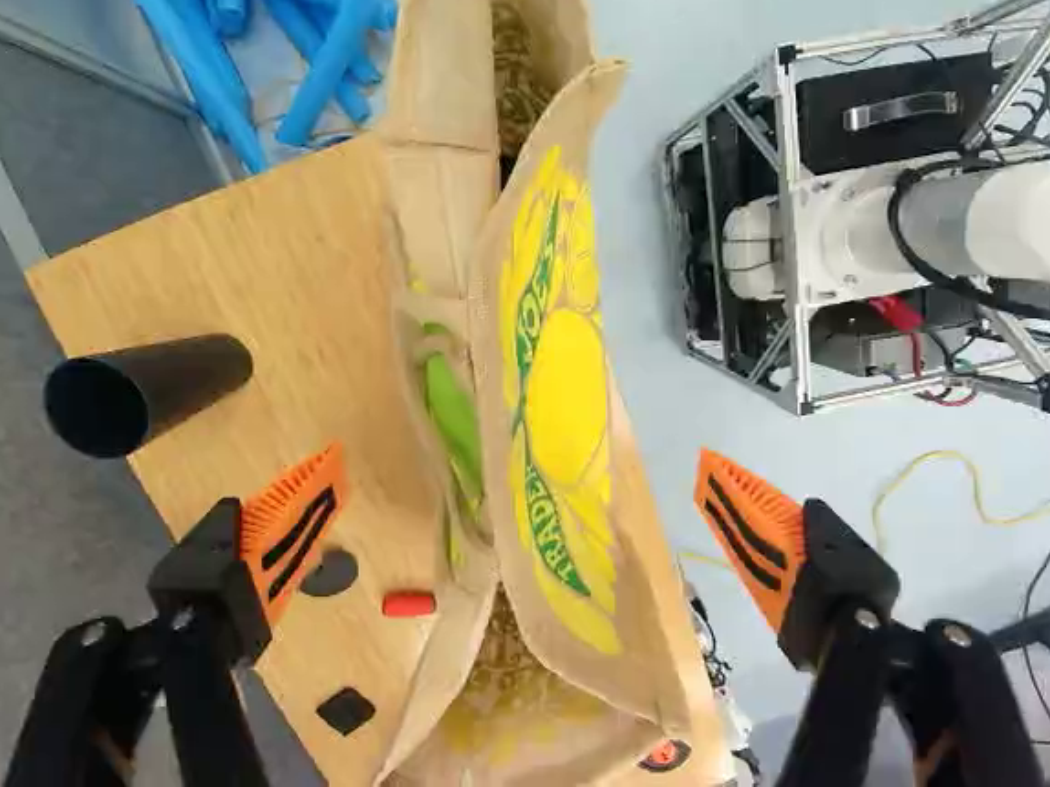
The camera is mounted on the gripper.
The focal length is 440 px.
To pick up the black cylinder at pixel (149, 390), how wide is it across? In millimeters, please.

80

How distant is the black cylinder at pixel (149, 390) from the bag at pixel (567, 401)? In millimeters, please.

353

